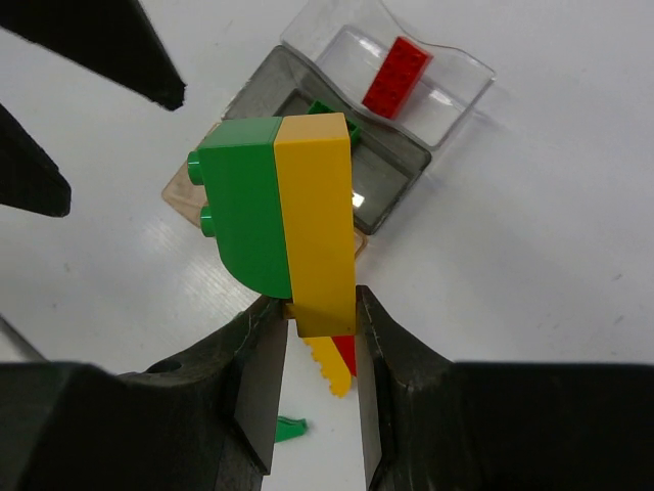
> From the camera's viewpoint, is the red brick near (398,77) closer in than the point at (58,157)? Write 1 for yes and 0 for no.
1
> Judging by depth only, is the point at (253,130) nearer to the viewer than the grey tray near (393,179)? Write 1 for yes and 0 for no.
1
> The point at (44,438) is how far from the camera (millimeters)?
31 mm.
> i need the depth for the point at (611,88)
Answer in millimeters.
358 mm.
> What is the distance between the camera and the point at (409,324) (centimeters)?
36.3 cm.
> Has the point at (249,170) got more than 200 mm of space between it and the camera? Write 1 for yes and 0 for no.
0
